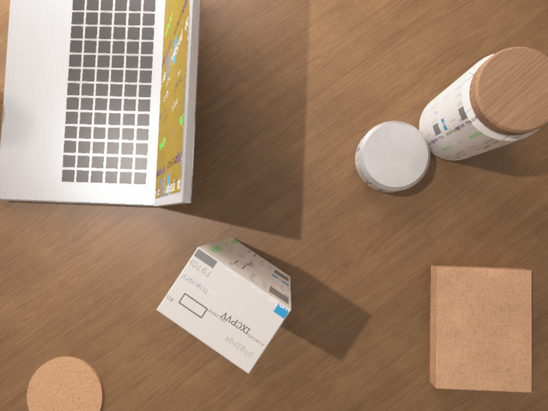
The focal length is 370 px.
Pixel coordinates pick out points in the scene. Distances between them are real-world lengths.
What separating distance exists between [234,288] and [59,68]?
1.309 feet

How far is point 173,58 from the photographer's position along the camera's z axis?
14.99 inches

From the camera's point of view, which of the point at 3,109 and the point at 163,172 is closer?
the point at 163,172

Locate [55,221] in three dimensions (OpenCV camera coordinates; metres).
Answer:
(-0.290, 0.021, 0.494)

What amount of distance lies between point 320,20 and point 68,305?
501 mm

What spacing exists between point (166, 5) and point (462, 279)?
1.630 feet

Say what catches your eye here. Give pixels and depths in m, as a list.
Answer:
- box (230,301): 0.302 m
- jar (489,105): 0.336 m
- can (392,157): 0.445 m
- laptop (100,101): 0.485 m

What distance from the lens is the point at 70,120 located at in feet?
1.592

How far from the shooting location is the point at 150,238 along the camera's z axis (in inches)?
19.21

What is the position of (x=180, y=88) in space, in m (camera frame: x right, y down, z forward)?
(-0.083, -0.104, 0.331)

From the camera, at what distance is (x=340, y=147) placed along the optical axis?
1.585 feet

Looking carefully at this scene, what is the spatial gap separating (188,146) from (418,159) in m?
0.281

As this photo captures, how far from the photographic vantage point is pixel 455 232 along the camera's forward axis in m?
0.473

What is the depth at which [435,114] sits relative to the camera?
0.422 meters

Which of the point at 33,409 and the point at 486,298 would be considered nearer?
the point at 486,298

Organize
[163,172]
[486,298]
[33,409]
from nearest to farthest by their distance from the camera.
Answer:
[163,172], [486,298], [33,409]

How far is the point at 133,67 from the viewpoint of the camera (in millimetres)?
485

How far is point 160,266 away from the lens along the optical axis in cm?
48.6
